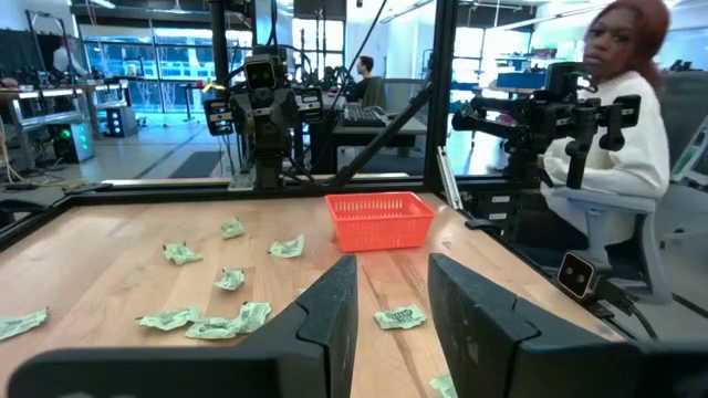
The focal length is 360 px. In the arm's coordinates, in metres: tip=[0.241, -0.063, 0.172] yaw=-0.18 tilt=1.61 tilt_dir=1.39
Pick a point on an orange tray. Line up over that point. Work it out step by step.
Orange tray: at (379, 221)
Where the gripper would land: below the image
Offset right in the image: about 0.027 m
Offset up in the image: about 0.383 m
Image right, in the arm's axes = (cos(yaw), sin(yaw)) = (cos(-0.18), sin(-0.18)) = (0.984, -0.179)
Image up, in the arm's axes = (-sin(yaw), cos(yaw)) = (0.179, 0.984)
Move = offset right * image right + offset up * image up = 0.027 * (0.984, -0.179) + 0.383 * (0.179, 0.984) = (0.095, 0.372) m
New position = tip + move = (0.241, -0.063) + (0.095, 0.372) = (0.336, 0.309) m
Distance to move = sqrt(0.095^2 + 0.372^2) = 0.384 m
Lined up already (within 0.02 m)? 0.384 >= 0.02, so no
